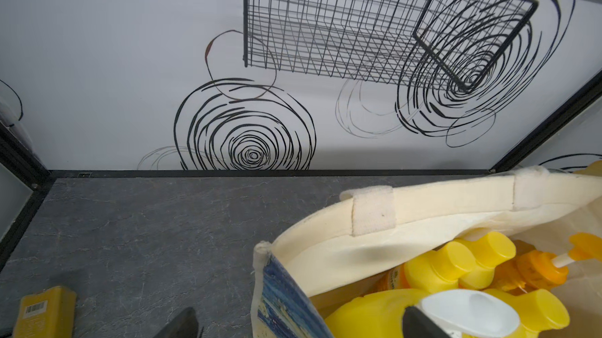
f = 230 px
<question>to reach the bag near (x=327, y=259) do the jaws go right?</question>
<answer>Yep</answer>
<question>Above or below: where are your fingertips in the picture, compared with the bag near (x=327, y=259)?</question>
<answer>The fingertips appear below the bag near (x=327, y=259) in the picture.</answer>
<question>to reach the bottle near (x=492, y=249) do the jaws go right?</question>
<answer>Yep</answer>
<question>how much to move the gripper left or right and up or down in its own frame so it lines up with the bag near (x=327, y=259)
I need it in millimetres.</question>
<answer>In the gripper's frame, pointing the fingers straight at the bag near (x=327, y=259) calls for a shift of 23 millimetres right and 45 millimetres down.</answer>
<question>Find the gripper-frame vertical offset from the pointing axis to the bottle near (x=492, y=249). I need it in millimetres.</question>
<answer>The gripper's vertical error to the bottle near (x=492, y=249), expressed in its own frame, is 62 millimetres down.</answer>
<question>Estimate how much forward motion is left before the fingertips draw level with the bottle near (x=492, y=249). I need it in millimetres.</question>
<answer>The approach-axis offset between the TCP and the bottle near (x=492, y=249) is 108 millimetres.</answer>
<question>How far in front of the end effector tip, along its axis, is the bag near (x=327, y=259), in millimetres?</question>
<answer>Measured along the approach axis, the fingertips are short of the bag near (x=327, y=259) by 78 millimetres.</answer>
